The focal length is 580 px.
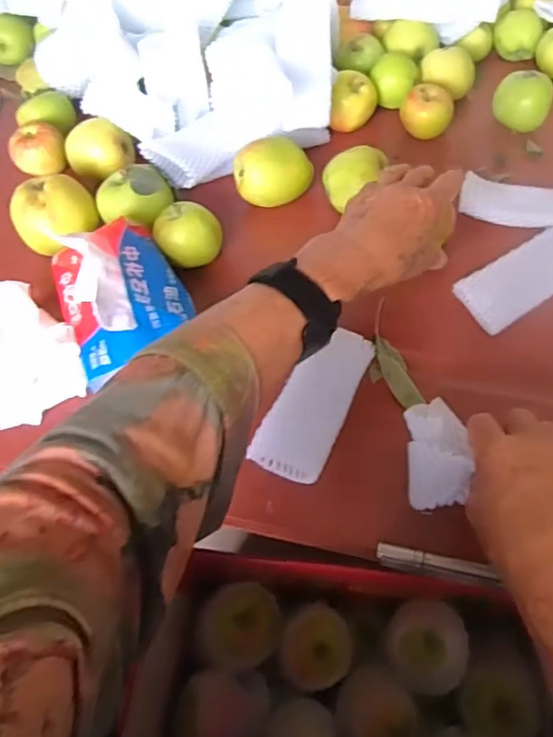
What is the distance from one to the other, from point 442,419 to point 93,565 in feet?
0.781

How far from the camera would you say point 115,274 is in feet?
1.531

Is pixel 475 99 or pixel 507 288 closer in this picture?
pixel 507 288

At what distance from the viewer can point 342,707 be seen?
0.601 metres

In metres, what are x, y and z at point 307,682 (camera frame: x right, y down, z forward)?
(0.035, 0.285, 0.590)

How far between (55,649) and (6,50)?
2.566ft

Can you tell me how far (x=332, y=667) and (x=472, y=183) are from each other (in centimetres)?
48.6

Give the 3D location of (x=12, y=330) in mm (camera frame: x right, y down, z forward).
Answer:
(-212, -37, 500)

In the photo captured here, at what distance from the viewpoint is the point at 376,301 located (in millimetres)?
498

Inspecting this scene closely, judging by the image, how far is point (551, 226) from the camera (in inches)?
19.63

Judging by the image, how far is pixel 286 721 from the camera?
1.973ft

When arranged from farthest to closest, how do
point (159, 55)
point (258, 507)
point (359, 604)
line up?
1. point (359, 604)
2. point (159, 55)
3. point (258, 507)

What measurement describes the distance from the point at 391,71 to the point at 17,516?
567mm

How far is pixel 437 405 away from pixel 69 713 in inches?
11.22

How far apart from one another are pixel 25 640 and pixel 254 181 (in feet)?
1.371

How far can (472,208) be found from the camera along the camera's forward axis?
518 mm

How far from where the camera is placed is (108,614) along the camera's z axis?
9.66 inches

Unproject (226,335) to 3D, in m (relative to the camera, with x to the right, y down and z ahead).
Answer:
(-0.025, -0.021, 0.318)

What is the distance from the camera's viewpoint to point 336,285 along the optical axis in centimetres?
35.1

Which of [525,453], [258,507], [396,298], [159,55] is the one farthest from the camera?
[159,55]

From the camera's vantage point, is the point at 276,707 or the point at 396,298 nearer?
the point at 396,298

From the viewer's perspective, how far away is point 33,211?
0.534 meters

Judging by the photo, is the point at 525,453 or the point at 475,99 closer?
the point at 525,453
